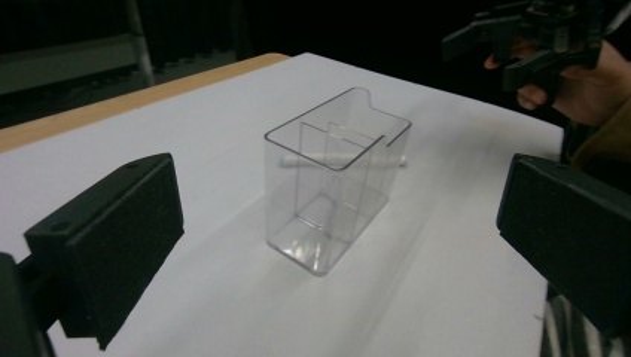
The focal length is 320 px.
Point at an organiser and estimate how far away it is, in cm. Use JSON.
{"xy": [334, 150], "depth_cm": 24.4}
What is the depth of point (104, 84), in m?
2.054
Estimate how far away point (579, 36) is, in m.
0.298
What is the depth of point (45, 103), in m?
1.840
